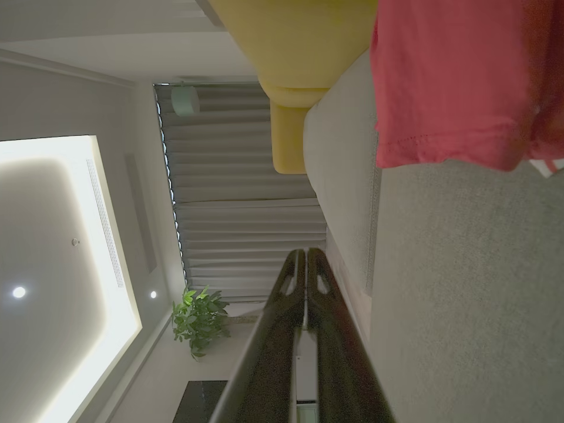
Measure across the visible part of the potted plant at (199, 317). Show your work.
Physical size ≈ 73.9 cm
Endpoints: (198, 293), (202, 356)
Apparent size = sqrt((202 - 198)^2 + (356 - 293)^2) = 63 px
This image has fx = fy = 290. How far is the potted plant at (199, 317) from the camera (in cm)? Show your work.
Depth = focal length * physical size / apparent size = 290 * 73.9 / 63 = 340.2 cm
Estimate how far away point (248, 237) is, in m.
4.03
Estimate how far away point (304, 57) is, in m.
0.81
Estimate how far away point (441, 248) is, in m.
0.22
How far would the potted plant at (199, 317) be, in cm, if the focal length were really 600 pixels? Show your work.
Depth = focal length * physical size / apparent size = 600 * 73.9 / 63 = 703.8 cm
